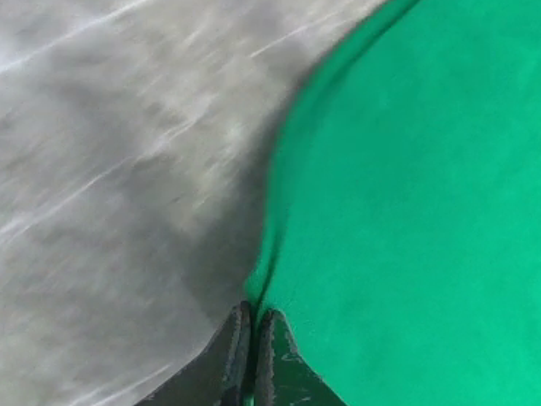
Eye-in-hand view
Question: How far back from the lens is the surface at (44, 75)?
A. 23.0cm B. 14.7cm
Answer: B

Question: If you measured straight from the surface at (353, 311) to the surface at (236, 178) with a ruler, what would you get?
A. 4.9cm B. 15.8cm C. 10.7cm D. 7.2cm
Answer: D

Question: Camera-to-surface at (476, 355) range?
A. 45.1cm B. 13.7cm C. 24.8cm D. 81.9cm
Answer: C

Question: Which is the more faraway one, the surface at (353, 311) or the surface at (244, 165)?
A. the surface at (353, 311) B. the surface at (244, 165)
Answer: A

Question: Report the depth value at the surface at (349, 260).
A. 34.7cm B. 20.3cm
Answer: B

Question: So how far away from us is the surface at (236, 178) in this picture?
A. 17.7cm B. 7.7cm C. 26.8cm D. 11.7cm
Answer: A

